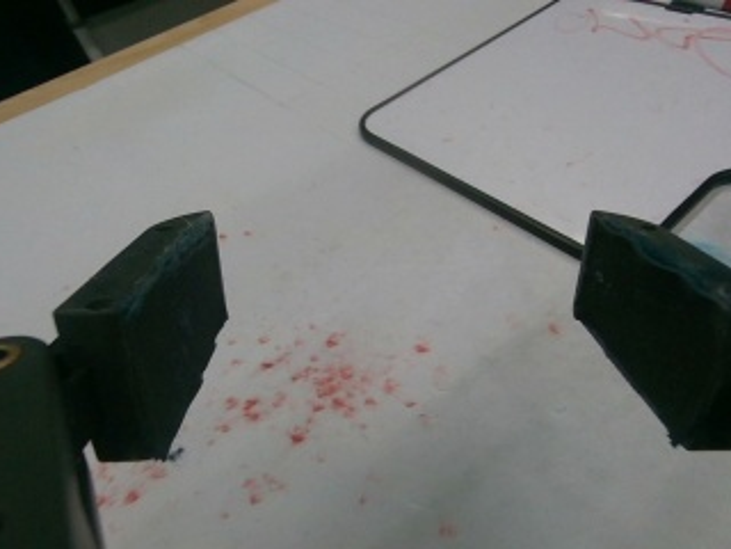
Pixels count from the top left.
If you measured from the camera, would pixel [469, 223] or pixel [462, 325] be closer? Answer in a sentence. The nearer one is pixel [462, 325].
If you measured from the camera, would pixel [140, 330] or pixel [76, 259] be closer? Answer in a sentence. The nearer one is pixel [140, 330].
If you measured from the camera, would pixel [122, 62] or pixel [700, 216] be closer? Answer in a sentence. The nearer one is pixel [700, 216].
